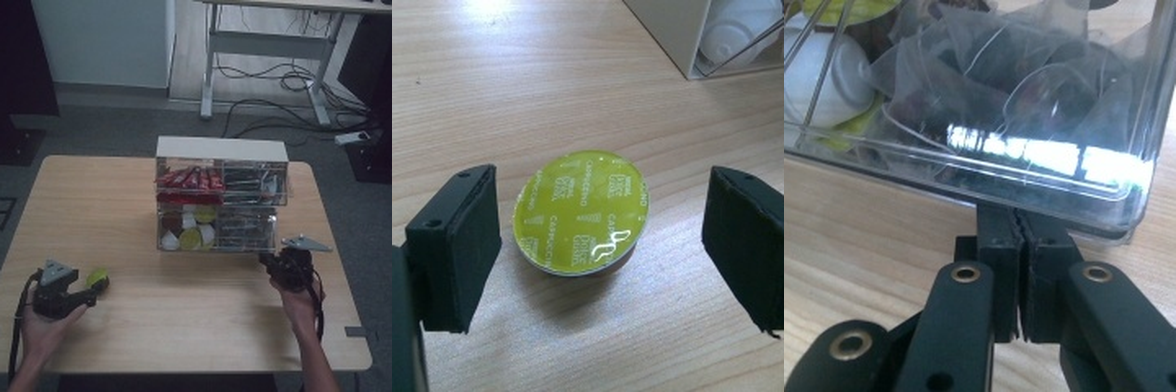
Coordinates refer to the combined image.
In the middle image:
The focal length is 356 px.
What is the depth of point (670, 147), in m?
0.207
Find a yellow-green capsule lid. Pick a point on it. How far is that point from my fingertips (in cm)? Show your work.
Where the fingertips would meet: at (611, 202), depth ≈ 11.2 cm
Yellow-green capsule lid: at (580, 211), depth ≈ 12.4 cm
Ahead = object depth - fingertip depth = 12.4 - 11.2 = 1.2 cm
Right of the fingertips ≈ -1.0 cm
Down from the fingertips ≈ 0.3 cm
Straight-line distance = sqrt(ahead^2 + right^2 + down^2) = sqrt(1.2^2 + (-1.0)^2 + 0.3^2) = 1.6 cm
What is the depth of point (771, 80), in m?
0.260
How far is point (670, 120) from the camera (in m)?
0.220
